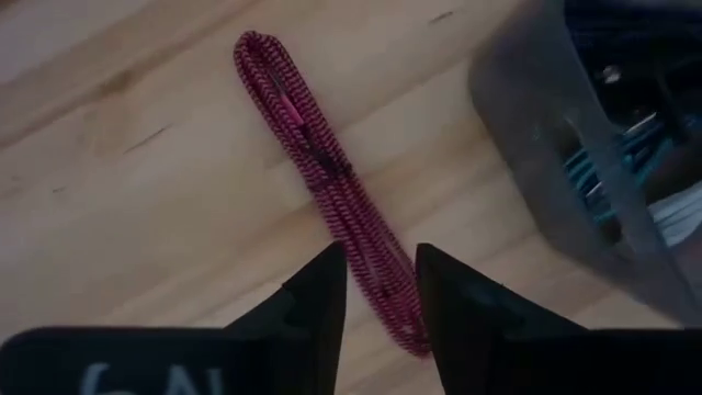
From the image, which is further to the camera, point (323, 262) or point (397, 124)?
point (397, 124)

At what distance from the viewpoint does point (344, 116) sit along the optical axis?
16.9cm

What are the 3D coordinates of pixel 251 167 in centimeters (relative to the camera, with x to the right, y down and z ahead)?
(-4.9, -1.6, 16.9)

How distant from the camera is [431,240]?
17.8 centimetres

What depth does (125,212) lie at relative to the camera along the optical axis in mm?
168

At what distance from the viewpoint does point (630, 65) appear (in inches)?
6.01

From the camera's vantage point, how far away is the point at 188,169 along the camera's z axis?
167mm

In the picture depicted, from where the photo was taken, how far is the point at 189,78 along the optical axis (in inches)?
6.42

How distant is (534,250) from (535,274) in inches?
0.51

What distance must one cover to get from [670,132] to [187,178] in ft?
0.730

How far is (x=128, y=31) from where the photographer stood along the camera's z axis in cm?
15.9

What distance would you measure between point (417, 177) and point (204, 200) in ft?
0.338

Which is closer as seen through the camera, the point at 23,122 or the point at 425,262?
the point at 425,262

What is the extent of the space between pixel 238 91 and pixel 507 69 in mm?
128

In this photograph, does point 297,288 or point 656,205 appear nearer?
point 297,288

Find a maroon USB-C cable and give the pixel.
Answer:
(330, 177)

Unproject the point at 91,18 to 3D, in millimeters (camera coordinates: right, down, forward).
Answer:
(-118, -82, 158)

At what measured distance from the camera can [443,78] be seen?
0.170m

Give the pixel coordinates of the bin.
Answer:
(592, 165)
